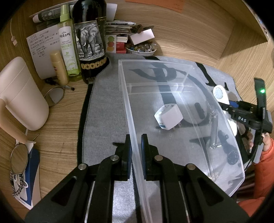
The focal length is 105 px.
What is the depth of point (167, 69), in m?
0.20
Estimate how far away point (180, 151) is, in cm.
17.0
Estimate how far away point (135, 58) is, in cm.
28.1
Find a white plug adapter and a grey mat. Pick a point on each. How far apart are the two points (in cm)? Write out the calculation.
White plug adapter: pixel (168, 119), depth ≈ 16.2 cm
Grey mat: pixel (103, 106), depth ≈ 20.2 cm
Difference in the image plane ≈ 12.1 cm
Depth difference = 20.2 - 16.2 = 4.0 cm
Distance = √(difference in the image plane² + depth difference²) = √(12.1² + 4.0²) = 12.7 cm
